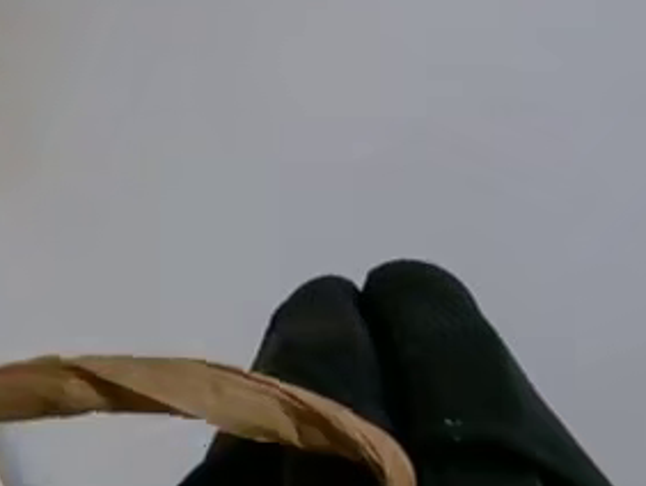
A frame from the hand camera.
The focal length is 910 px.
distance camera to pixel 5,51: 20.8 inches
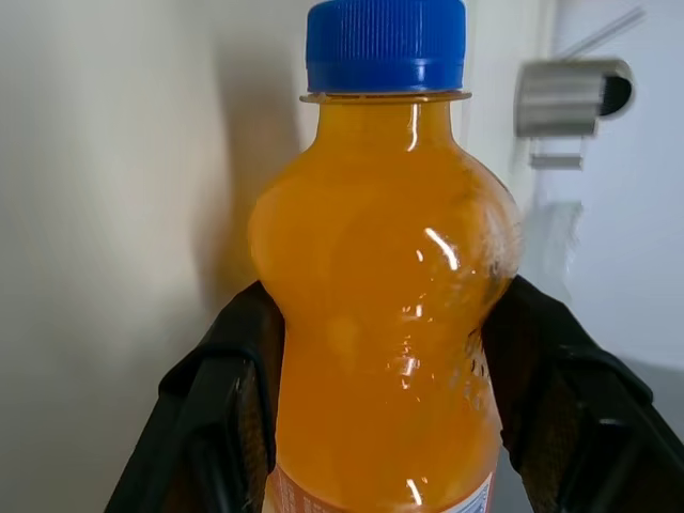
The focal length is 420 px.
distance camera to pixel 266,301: 3.2 inches
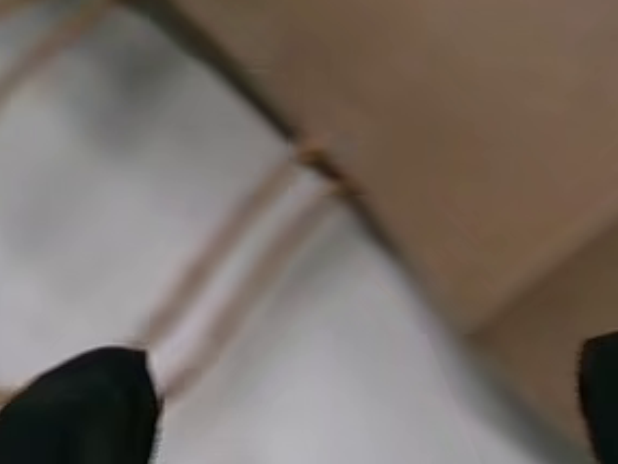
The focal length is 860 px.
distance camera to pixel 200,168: 8.1 inches
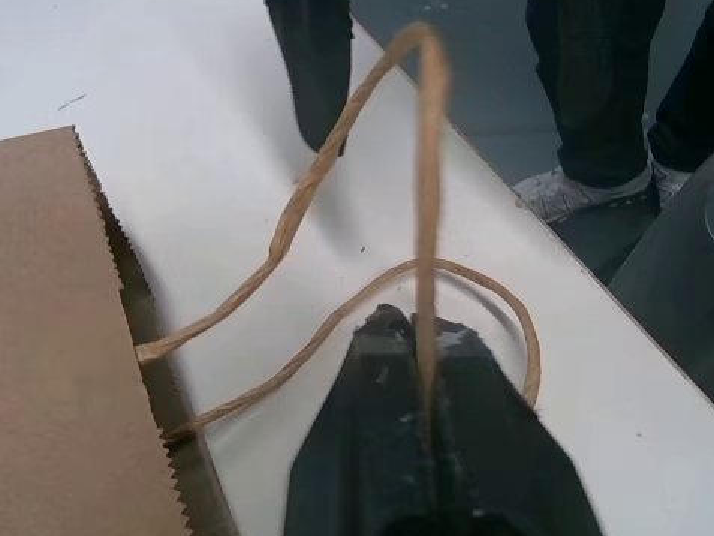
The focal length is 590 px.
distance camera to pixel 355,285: 7.0 inches
